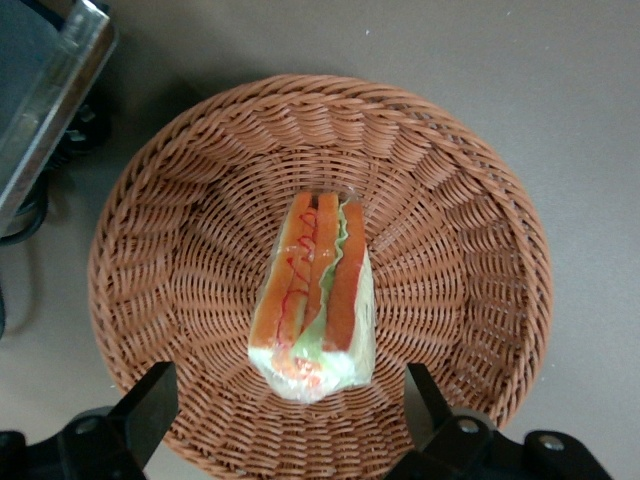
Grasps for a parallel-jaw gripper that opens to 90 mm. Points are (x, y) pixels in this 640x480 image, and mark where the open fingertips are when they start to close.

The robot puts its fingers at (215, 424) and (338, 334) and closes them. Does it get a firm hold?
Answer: No

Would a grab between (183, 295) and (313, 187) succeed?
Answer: No

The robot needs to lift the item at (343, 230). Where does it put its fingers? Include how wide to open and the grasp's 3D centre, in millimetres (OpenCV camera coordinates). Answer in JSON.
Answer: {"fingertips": [[228, 333], [391, 298]], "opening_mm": 82, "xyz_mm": [-7, 35, 188]}

